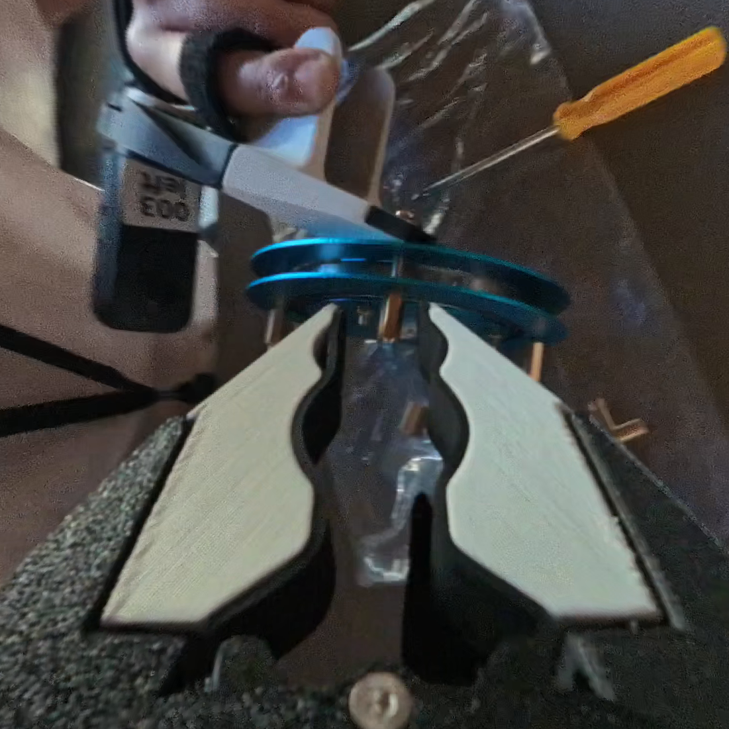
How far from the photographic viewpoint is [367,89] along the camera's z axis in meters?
0.194

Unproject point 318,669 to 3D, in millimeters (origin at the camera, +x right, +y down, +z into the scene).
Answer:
(-21, 149, 262)

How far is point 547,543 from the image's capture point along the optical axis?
0.231 feet

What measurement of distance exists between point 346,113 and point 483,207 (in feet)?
0.312

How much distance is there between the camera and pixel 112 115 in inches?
7.78

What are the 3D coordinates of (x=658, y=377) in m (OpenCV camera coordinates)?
(0.122, 0.006, 0.215)

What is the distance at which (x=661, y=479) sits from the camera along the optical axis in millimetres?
209

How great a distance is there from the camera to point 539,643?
0.059 m

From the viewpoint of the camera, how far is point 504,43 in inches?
10.77

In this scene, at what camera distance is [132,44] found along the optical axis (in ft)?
0.667

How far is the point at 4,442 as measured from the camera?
0.915ft

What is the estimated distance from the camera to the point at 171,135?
17.9 centimetres

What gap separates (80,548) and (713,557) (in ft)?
0.274

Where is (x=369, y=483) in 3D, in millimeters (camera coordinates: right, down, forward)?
(3, 60, 267)
